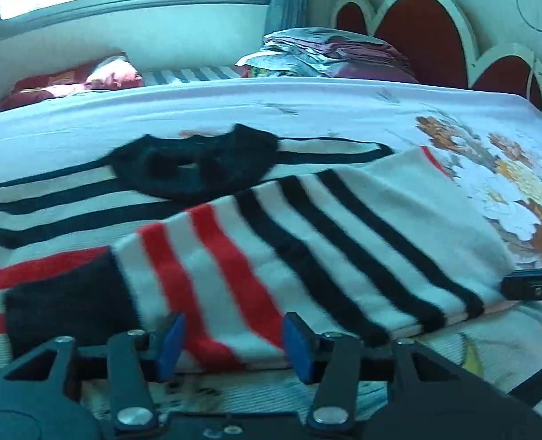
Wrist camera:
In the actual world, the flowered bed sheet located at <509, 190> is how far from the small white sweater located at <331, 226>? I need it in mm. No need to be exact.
About 291 mm

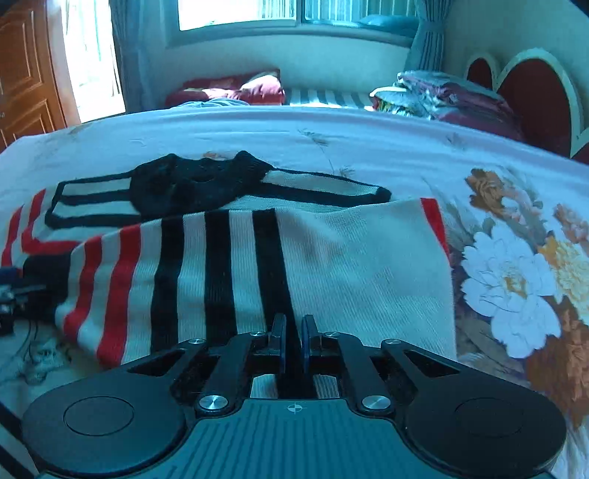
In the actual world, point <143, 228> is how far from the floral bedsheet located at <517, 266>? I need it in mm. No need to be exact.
About 341 mm

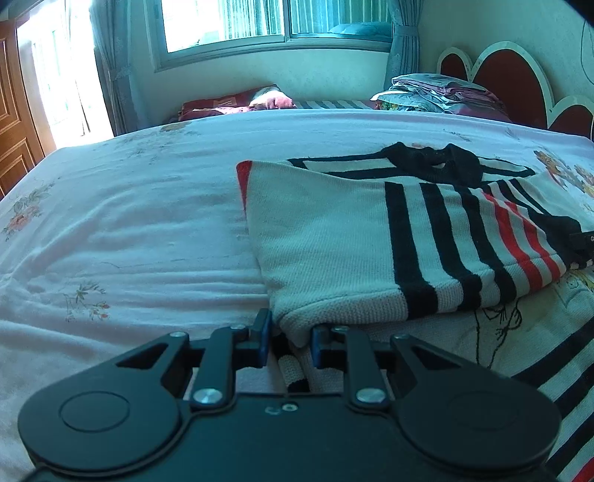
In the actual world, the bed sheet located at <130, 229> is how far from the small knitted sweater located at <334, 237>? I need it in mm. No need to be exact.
About 189 mm

